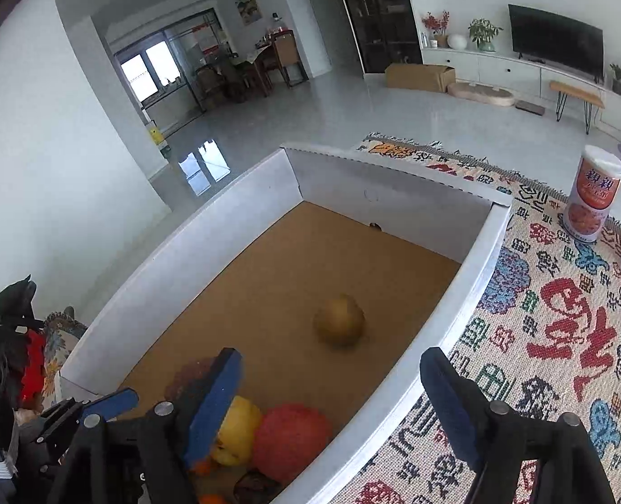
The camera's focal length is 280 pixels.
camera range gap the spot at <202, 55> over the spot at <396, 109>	200.8 centimeters
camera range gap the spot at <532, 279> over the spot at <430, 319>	8.3 centimeters
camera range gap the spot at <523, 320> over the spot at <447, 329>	6.8 centimeters
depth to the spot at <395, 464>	17.2 centimeters
